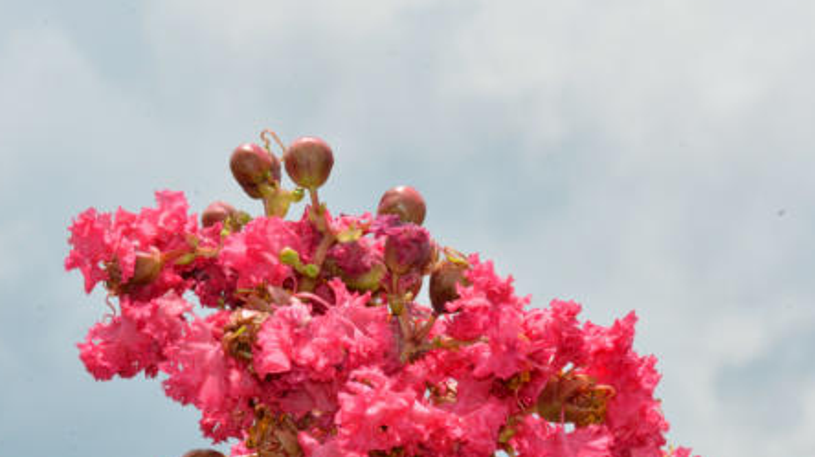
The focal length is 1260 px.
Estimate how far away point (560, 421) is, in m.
0.20
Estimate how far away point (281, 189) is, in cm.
21.9
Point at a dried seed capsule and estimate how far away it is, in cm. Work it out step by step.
Location: (575, 401)
Edges: (538, 401), (612, 397)
Size in the image = sqrt((612 - 538)^2 + (401 - 397)^2) = 74 px
Real size: about 1.2 cm
Distance = focal length * real size / size in the image = 1260 * 1.2 / 74 = 20.4 cm
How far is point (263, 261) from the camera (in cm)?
20.2
